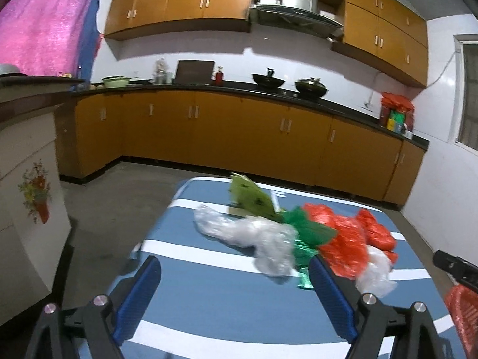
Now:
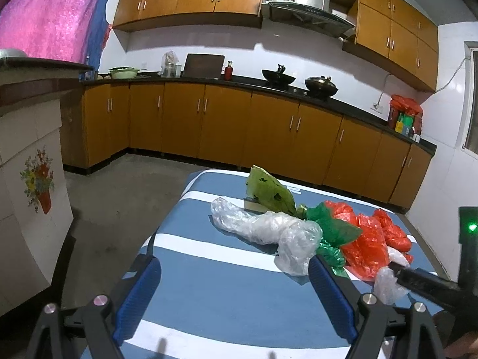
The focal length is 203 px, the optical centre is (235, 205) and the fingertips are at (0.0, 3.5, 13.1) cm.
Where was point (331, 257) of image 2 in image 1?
[308, 258]
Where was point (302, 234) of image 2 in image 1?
[278, 237]
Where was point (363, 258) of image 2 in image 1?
[343, 257]
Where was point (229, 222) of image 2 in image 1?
[211, 227]
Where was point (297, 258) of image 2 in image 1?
[273, 259]
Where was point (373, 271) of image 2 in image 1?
[353, 270]
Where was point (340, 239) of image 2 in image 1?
[317, 240]
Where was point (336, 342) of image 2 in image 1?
[327, 338]
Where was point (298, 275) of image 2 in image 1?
[276, 276]
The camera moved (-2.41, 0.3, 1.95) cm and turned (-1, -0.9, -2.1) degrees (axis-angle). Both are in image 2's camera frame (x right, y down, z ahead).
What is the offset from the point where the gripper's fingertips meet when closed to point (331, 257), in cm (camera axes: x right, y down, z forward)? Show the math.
Same point in image 1: (308, 258)
Lens distortion: too large to triangulate
Estimated depth ≈ 23.8 cm
Right of the camera ≈ 12.5 cm
Down from the camera ≈ 6.8 cm
Offset = (right, down, depth) - fingertips = (12.5, 6.8, 23.8) - (0.0, 3.5, 13.1) = (12.5, 3.3, 10.7) cm
Would closing now pinch that exact spot? no
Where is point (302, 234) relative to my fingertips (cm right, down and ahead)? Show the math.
Same point in image 1: (278, 237)
Lens distortion: too large to triangulate
Estimated depth ≈ 23.8 cm
Right of the camera ≈ 8.2 cm
Down from the camera ≈ 3.6 cm
Offset = (right, down, depth) - fingertips = (8.2, 3.6, 23.8) - (0.0, 3.5, 13.1) = (8.2, 0.1, 10.7) cm
Would closing now pinch that exact spot? no
